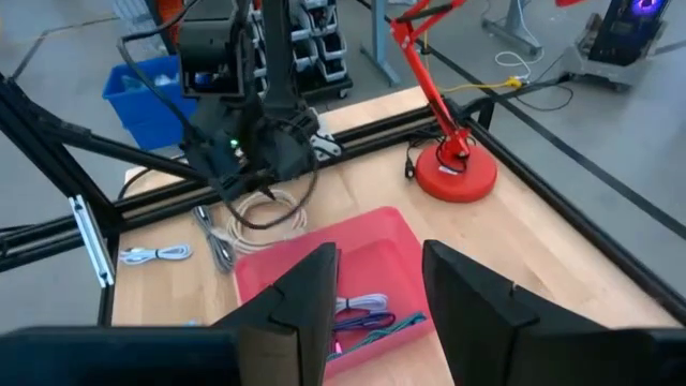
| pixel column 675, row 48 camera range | 2.52 meters |
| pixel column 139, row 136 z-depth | 2.09 meters |
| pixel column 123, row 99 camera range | 1.93 meters |
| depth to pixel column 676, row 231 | 1.49 meters |
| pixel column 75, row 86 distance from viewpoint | 2.80 meters |
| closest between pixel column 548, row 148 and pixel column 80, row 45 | Pixel column 548, row 148 |
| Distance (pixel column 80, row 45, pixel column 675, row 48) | 5.16 meters |
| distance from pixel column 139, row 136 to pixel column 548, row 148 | 2.41 meters |
